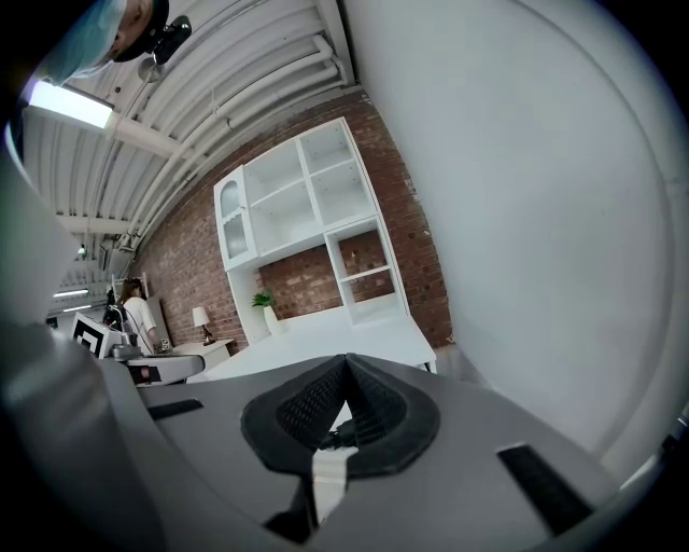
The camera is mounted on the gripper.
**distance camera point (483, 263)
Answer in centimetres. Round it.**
52 cm

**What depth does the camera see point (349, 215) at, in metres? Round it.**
1.02 m

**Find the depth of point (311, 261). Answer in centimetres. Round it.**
116 cm

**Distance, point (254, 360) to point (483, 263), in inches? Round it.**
44 in

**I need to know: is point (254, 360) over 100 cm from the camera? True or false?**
false

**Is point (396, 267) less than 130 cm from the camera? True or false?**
true

